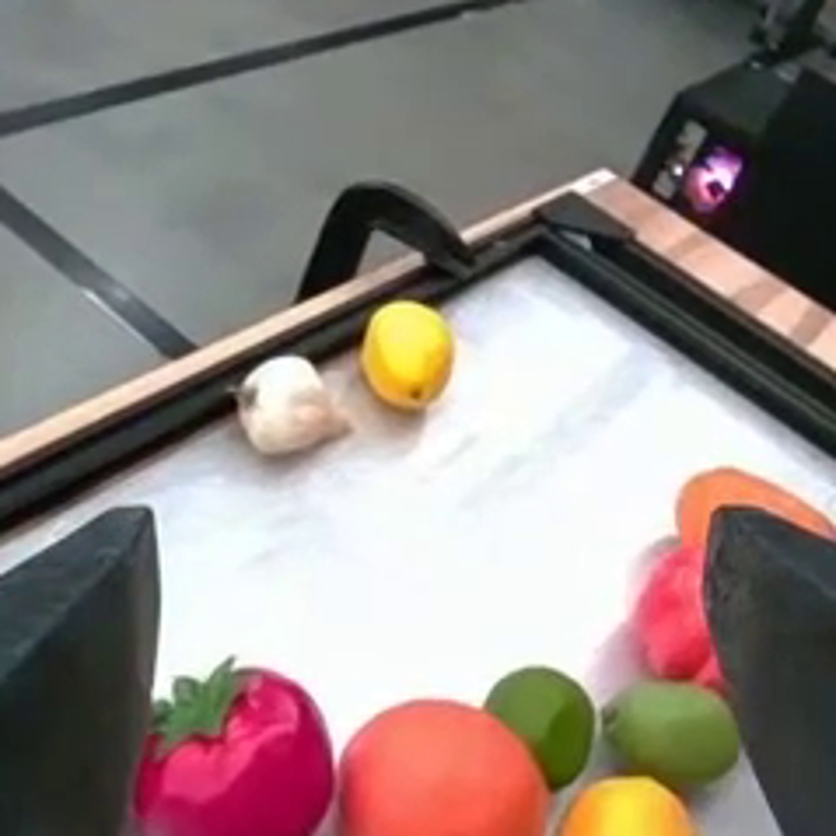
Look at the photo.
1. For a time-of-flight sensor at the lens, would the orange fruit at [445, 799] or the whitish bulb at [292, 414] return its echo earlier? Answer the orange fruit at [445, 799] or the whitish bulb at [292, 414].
The orange fruit.
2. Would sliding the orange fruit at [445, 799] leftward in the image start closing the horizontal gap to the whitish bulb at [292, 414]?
Yes.
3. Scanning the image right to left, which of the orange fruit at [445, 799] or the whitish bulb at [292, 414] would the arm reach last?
The whitish bulb.
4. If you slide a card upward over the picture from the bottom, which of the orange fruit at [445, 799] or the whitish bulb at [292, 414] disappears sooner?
The orange fruit.
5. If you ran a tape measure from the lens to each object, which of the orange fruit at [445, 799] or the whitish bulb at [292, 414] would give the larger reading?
The whitish bulb.
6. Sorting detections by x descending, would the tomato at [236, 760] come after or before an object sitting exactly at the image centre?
After.
